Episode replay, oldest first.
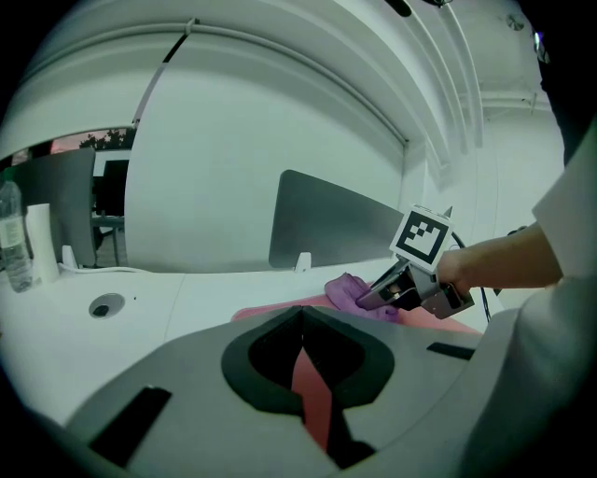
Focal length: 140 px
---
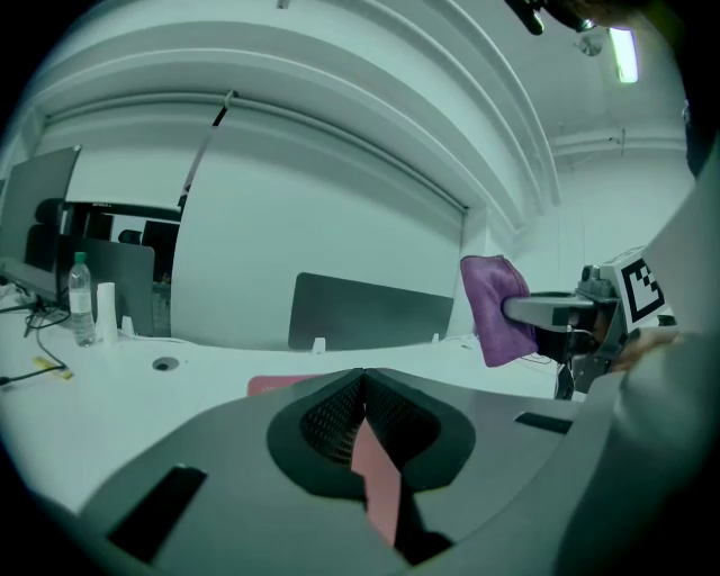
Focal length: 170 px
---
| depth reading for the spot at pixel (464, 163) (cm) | 95.0 |
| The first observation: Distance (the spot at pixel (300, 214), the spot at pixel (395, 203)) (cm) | 116.8 |
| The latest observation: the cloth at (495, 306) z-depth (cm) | 16.6 |
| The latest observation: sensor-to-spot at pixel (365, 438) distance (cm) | 22.9 |
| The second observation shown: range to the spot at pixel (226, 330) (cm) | 58.8 |
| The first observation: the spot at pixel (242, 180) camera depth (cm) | 48.9 |
